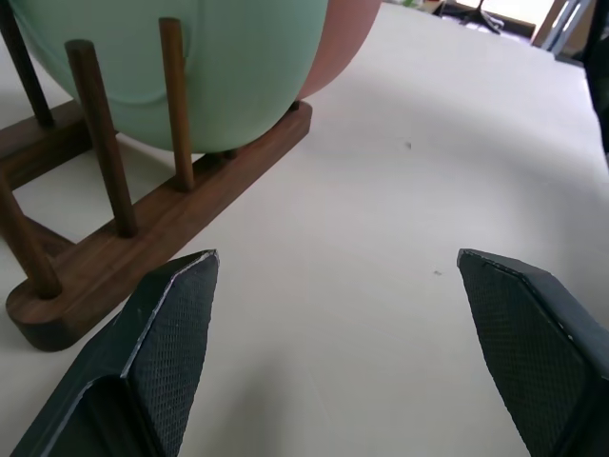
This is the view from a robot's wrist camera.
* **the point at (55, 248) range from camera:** 176 millimetres.
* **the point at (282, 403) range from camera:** 136 millimetres.
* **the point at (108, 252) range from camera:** 162 millimetres.
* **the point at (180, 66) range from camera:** 151 millimetres.
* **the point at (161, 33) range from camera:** 142 millimetres.
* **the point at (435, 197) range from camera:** 248 millimetres.
